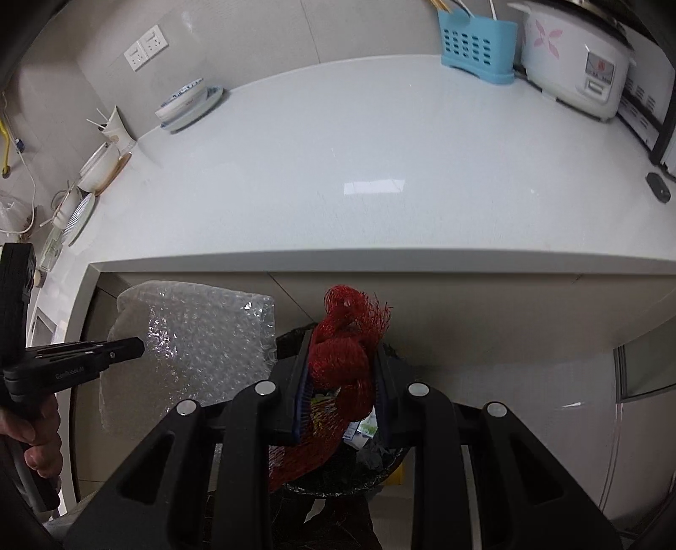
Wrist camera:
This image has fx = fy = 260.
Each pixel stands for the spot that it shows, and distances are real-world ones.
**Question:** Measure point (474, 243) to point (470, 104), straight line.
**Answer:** 25.7 centimetres

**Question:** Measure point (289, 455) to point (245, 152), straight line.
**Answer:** 35.8 centimetres

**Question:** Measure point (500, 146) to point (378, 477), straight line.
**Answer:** 45.4 centimetres

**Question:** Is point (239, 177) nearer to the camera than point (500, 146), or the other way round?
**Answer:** point (500, 146)

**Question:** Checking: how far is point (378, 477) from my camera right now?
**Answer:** 28.4 centimetres

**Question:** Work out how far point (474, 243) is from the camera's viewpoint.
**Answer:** 18.6 centimetres

